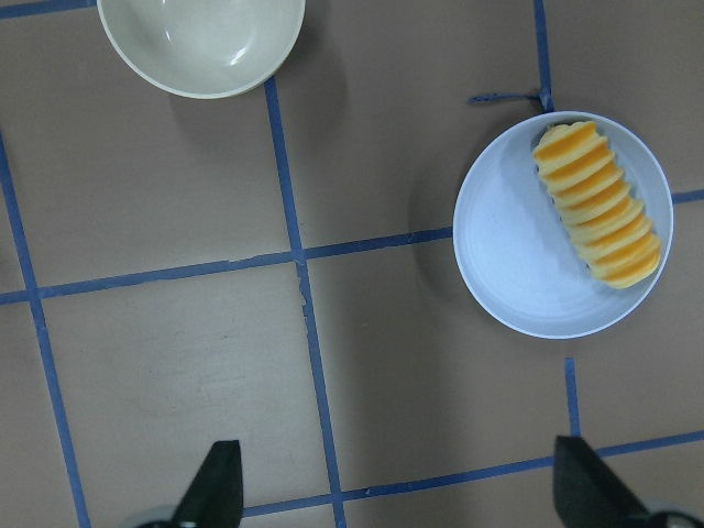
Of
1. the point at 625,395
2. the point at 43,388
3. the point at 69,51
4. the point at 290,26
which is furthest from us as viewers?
the point at 625,395

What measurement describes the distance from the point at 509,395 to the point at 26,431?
1.494ft

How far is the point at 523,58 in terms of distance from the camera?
1.491ft

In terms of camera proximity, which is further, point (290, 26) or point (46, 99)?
point (46, 99)

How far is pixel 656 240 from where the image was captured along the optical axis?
444 mm

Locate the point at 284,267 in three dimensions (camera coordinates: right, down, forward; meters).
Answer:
(-0.066, 0.004, 0.465)

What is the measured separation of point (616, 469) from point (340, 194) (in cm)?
38.7

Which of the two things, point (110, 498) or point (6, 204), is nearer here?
point (6, 204)

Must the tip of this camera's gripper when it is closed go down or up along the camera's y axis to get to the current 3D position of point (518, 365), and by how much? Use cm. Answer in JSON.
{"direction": "down", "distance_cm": 4.0}

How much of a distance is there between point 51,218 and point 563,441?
1.501ft

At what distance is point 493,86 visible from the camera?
0.456m

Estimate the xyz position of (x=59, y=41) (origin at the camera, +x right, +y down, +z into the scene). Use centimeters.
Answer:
(-25.3, -18.9, 43.1)

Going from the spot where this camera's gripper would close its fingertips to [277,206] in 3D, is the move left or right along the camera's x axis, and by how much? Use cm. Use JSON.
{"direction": "left", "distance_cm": 8.3}

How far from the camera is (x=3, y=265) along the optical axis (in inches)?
17.75

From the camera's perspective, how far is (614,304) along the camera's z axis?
46.8 cm

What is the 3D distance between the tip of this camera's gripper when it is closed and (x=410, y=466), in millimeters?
364

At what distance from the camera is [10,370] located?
0.462m

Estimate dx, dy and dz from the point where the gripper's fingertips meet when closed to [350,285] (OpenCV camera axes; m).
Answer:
(-0.018, -0.038, 0.310)

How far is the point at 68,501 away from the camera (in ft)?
1.577

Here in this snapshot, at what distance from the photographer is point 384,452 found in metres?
0.491

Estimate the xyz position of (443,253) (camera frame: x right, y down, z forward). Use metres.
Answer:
(0.081, -0.009, 0.472)

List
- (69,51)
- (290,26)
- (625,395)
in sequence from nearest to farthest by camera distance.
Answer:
1. (290,26)
2. (69,51)
3. (625,395)

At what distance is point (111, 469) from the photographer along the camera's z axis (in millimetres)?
479

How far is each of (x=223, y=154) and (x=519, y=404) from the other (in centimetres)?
36.3

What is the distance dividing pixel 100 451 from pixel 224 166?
0.291m

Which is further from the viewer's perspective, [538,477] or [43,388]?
[538,477]

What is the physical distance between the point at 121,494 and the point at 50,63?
0.396 metres
